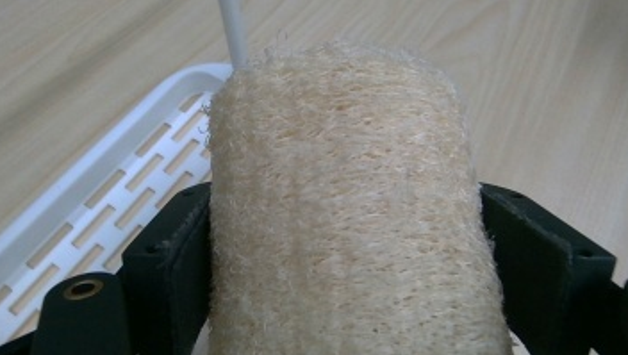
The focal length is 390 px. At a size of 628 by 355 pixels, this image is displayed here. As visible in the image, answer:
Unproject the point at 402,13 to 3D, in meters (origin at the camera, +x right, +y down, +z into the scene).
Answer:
(0.055, -0.102, 0.242)

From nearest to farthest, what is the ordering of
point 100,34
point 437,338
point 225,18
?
1. point 437,338
2. point 225,18
3. point 100,34

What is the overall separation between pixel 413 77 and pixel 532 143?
167 millimetres

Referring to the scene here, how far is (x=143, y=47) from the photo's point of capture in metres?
0.220

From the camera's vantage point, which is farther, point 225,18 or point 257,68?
point 225,18

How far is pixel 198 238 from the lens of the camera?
0.074 m

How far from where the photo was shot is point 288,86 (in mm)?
62

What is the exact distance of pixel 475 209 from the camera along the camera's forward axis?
65 mm

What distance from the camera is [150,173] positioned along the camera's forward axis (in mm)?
180

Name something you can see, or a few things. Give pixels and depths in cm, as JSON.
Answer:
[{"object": "slotted white tray", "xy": [95, 238], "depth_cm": 16.5}]

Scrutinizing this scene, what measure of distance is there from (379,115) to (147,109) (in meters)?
0.153

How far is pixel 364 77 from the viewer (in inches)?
2.42

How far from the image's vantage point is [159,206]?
0.173m

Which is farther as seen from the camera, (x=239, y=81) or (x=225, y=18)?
(x=225, y=18)

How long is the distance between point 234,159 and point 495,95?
19.3cm

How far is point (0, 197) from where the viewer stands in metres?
0.174

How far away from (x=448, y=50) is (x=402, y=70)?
186mm

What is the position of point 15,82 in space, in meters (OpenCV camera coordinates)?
(-0.159, -0.050, 0.205)
